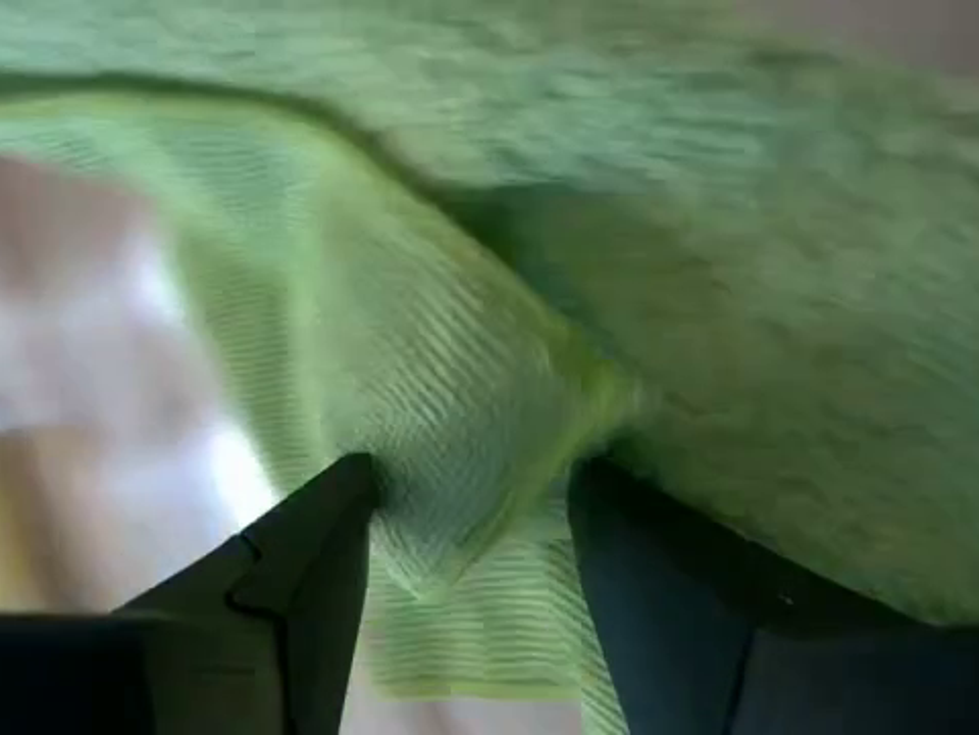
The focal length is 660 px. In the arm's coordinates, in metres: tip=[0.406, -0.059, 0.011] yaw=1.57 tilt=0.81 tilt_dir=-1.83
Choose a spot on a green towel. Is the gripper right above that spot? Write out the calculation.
Green towel: at (755, 237)
Going straight down, the gripper lands at: (484, 490)
Error right in the image ≈ 0.039 m
Error up in the image ≈ 0.040 m
Image right, in the arm's axes = (cos(yaw), sin(yaw)) = (cos(1.57), sin(1.57)) = (0.001, 1.000)
Image up, in the arm's axes = (-sin(yaw), cos(yaw)) = (-1.000, 0.001)
Move = error right × image right + error up × image up = 0.039 × (0.001, 1.000) + 0.040 × (-1.000, 0.001) = (-0.040, 0.039) m
New position = tip + move = (0.406, -0.059) + (-0.040, 0.039) = (0.366, -0.020) m
Distance to move = √((-0.040)² + 0.039²) = 0.056 m
Lined up (within 0.02 m)? 0.056 ≥ 0.02, so no
